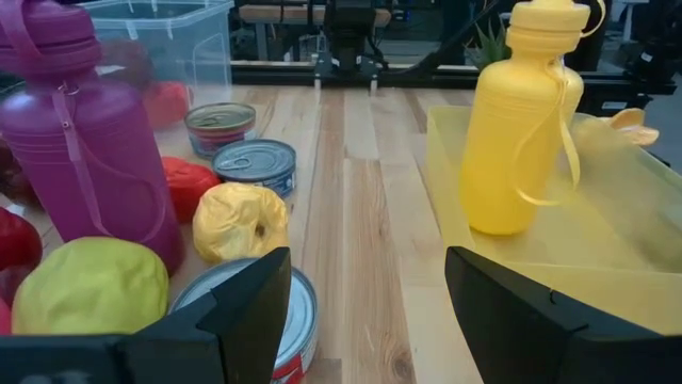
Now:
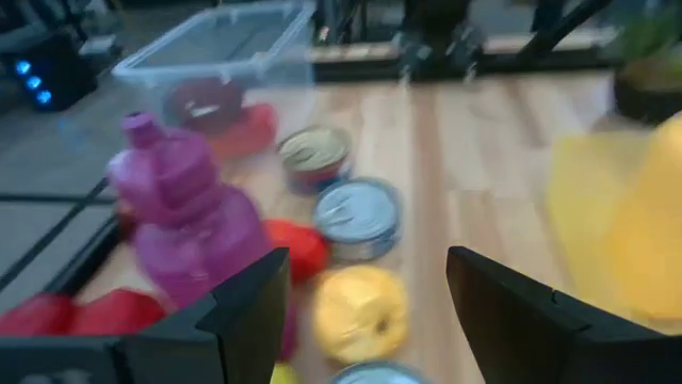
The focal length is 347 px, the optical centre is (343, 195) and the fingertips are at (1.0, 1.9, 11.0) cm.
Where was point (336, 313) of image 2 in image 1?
[213, 210]
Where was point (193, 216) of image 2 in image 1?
[69, 73]
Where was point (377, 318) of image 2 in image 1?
[256, 219]
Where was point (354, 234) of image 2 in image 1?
[250, 176]
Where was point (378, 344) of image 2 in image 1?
[256, 245]
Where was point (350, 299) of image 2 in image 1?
[229, 198]
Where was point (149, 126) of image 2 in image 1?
out of view
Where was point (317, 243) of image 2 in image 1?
[211, 178]
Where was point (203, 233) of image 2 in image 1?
[78, 95]
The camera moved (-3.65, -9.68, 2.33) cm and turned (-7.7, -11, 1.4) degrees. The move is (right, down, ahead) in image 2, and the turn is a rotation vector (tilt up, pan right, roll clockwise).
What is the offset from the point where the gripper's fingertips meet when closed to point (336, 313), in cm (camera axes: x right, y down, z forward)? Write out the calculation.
Same point in image 1: (213, 210)
Lens distortion: small
With the camera's turn undone = (213, 210) rotated by (7.7, 11, -1.4) degrees = (284, 166)
Parallax in y = 166 - 313 = -147 px
Pixels from centre = 166 - 195 = -29 px
Depth = (focal length * move down - pixels from centre * move ahead) / parallax = (347 * (-9.68) - (-29) * 2.33) / (-147) = (-3358.96 - (-67.57)) / (-147) = -3291.39 / (-147) = 22.4 cm
Right of the camera = (x - centre x) * depth / focal length = (336 - 343) * 22.4 / 347 = -0.5 cm
Down from the camera = (y - centre y) * depth / focal length = (313 - 195) * 22.4 / 347 = 7.6 cm
Offset = (right, down, depth) - fingertips = (-0.5, 7.6, 22.4) - (1.0, 1.9, 11.0) = (-1.5, 5.7, 11.4) cm
Between the fingers? no
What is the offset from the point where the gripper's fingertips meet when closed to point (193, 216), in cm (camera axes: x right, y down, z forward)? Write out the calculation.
Same point in image 1: (69, 73)
Lens distortion: small
With the camera's turn undone = (69, 73) rotated by (7.7, 11, -1.4) degrees = (150, 42)
Parallax in y = 42 - 216 = -174 px
Pixels from centre = 42 - 195 = -153 px
Depth = (focal length * move down - pixels from centre * move ahead) / parallax = (347 * (-9.68) - (-153) * 2.33) / (-174) = (-3358.96 - (-356.49)) / (-174) = -3002.47 / (-174) = 17.3 cm
Right of the camera = (x - centre x) * depth / focal length = (193 - 343) * 17.3 / 347 = -7.5 cm
Down from the camera = (y - centre y) * depth / focal length = (216 - 195) * 17.3 / 347 = 1.0 cm
Offset = (right, down, depth) - fingertips = (-7.5, 1.0, 17.3) - (1.0, 1.9, 11.0) = (-8.5, -0.9, 6.3) cm
Between the fingers? no
